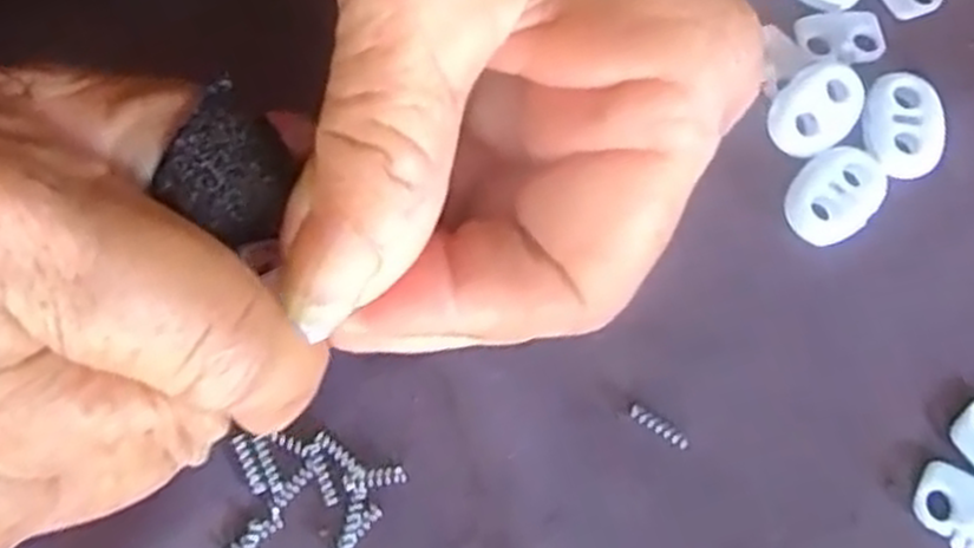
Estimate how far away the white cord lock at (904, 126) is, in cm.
18.7
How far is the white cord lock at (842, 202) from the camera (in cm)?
18.4
